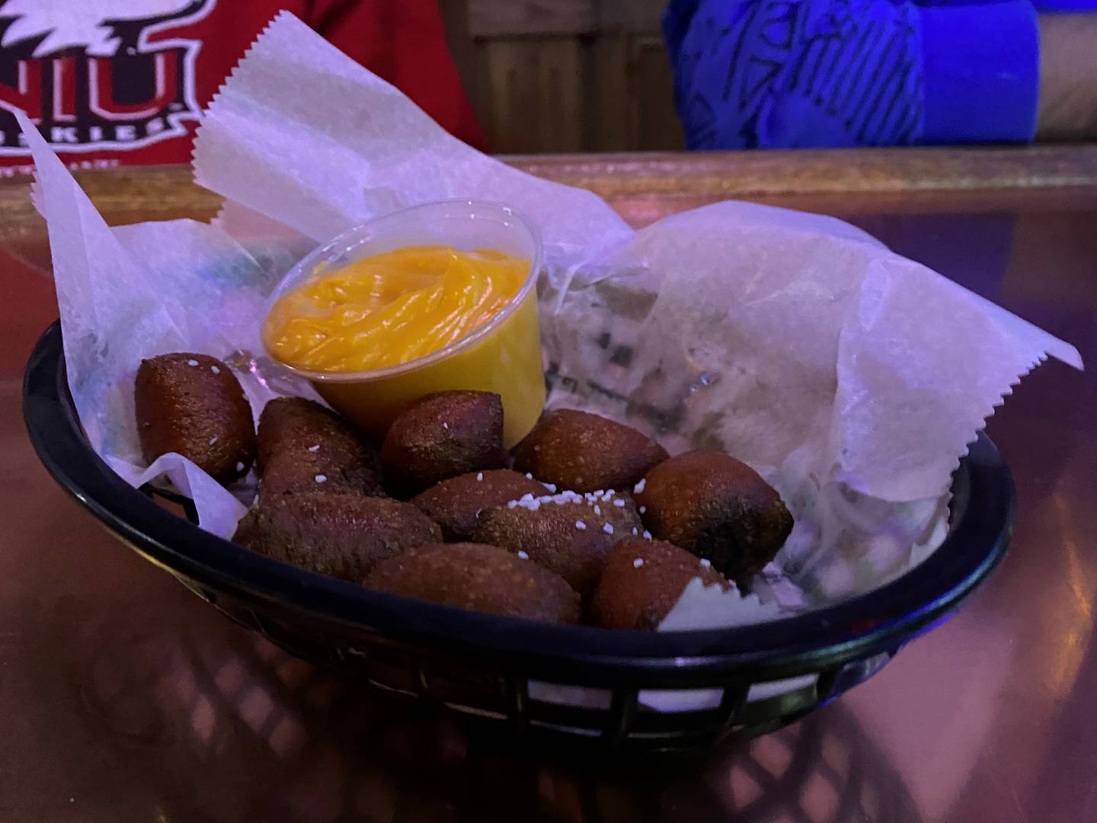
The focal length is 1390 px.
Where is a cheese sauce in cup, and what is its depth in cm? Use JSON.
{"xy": [416, 313], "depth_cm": 37.4}
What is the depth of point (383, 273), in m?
0.397
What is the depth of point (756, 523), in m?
0.313
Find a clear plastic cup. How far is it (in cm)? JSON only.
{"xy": [461, 359], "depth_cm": 36.4}
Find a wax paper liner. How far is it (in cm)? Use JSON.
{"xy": [607, 297], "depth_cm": 40.1}
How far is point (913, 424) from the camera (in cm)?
31.8
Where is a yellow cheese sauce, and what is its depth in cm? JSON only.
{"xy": [391, 307], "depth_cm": 37.6}
